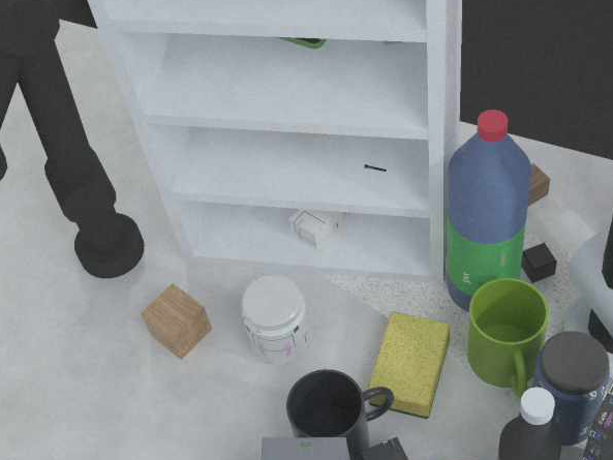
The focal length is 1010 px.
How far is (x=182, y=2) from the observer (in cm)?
99.2

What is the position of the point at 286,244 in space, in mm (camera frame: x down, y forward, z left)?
(19, 1325, 26)

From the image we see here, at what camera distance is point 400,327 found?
1.210 meters

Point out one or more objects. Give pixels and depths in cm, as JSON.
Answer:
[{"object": "mug", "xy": [334, 409], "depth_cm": 119.4}, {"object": "bottle", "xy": [486, 209], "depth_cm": 107.2}]

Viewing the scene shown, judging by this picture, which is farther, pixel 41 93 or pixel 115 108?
pixel 115 108

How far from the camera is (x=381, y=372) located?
1.177 meters

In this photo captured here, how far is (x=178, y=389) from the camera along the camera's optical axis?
4.057 feet

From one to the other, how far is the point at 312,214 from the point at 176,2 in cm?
39.6

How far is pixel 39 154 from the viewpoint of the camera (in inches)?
58.55

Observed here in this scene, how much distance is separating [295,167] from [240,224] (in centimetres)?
16.8

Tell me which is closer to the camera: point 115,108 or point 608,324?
point 608,324

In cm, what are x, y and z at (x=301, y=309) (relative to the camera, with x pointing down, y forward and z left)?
(9.4, 118.5, 0.6)

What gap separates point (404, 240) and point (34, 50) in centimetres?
53.3

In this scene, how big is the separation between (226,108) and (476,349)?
394 millimetres

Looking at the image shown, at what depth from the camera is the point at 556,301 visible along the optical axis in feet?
4.101

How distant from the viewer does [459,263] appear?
1181mm

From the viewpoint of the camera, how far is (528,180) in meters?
1.071
